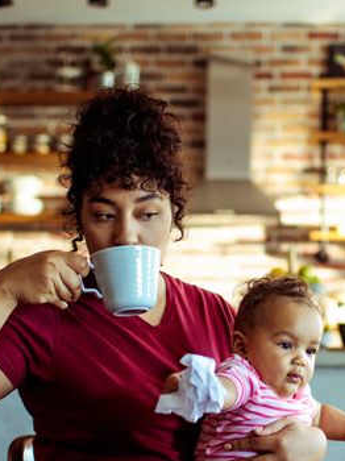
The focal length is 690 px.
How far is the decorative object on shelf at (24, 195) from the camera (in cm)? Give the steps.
Opposite edges: (24, 175), (24, 215)
Actual size ≈ 26.5 cm
Size in the image = 215 − 175 = 40 px
Distance = focal length × actual size ÷ size in the image = 690 × 26.5 ÷ 40 = 457.1 cm
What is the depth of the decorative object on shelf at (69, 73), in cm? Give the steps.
Opposite edges: (67, 52), (67, 90)
Actual size ≈ 25.8 cm
Size in the image = 90 − 52 = 38 px
Distance = focal length × actual size ÷ size in the image = 690 × 25.8 ÷ 38 = 468.5 cm
